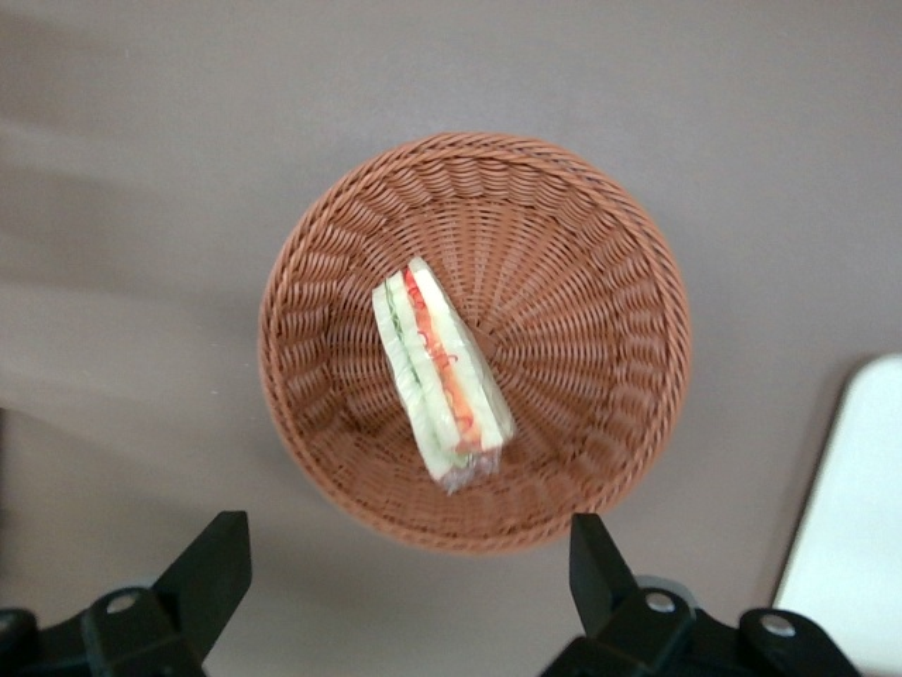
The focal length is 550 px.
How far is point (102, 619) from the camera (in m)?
0.10
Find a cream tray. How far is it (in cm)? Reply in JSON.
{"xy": [861, 536], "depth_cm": 45.0}
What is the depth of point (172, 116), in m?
0.40
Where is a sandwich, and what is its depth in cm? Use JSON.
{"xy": [440, 374], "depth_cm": 33.2}
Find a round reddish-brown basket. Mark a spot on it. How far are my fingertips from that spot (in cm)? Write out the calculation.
Where the fingertips would meet: at (414, 521), depth ≈ 16.3 cm
Round reddish-brown basket: at (620, 239), depth ≈ 36.2 cm
Forward = object depth − fingertip depth = 36.2 − 16.3 = 19.9 cm
Right of the fingertips ≈ 12.2 cm
Down from the fingertips ≈ -12.3 cm
Total distance = √(forward² + right² + down²) = √(19.9² + 12.2² + (-12.3)²) = 26.4 cm
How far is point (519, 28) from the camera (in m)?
0.38
